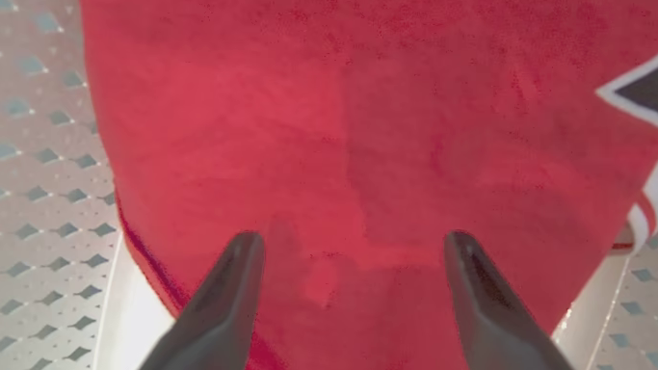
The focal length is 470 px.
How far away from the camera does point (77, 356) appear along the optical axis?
197mm

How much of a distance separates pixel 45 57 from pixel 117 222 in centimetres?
7.7

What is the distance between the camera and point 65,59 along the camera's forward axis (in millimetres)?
156

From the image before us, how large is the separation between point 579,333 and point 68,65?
0.20 metres

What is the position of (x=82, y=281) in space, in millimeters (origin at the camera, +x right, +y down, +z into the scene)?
(-99, 39, 195)

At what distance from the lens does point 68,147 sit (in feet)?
0.56

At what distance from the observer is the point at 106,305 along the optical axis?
0.685 feet

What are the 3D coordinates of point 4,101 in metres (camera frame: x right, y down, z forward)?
(-0.093, -0.024, 0.143)

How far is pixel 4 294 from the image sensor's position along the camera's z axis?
162mm

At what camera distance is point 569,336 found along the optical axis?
0.17 m

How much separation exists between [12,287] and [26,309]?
0.01 m

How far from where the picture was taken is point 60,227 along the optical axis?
0.18 metres

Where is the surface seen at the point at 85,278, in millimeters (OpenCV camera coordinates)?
(-98, 38, 196)

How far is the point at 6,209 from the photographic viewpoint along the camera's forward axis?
15.4 cm

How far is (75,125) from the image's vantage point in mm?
170

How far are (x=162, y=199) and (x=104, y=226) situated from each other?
6.0 centimetres
